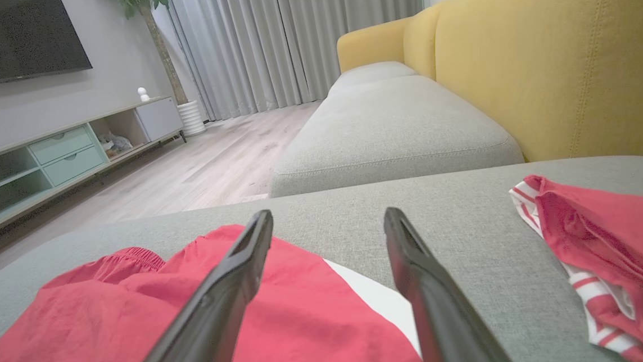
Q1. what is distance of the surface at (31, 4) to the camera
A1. About 1.907 metres

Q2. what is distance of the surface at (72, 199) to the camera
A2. About 2.011 metres

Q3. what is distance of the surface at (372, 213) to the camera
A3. About 0.317 metres

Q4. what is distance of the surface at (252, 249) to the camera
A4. About 0.087 metres

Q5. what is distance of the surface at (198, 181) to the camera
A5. About 1.742 metres

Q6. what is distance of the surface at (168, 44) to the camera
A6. About 3.351 metres

